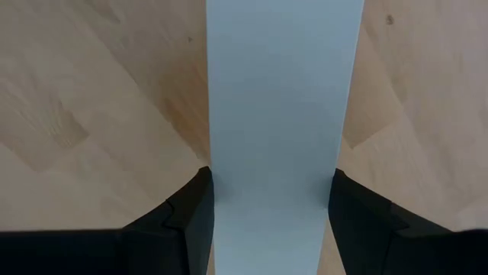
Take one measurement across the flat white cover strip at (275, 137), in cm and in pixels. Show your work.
Physical size ≈ 5.0 cm
Edges: (210, 137), (341, 137)
Size in pixels = 341 - 210 = 131 px
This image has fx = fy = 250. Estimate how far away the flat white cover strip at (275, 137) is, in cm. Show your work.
Depth = focal length * physical size / size in pixels = 250 * 5.0 / 131 = 9.5 cm
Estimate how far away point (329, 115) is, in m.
0.09
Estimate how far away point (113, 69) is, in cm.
14.5
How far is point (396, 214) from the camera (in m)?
0.07
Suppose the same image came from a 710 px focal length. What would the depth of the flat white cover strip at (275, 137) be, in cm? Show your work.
Depth = focal length * physical size / size in pixels = 710 * 5.0 / 131 = 27.1 cm
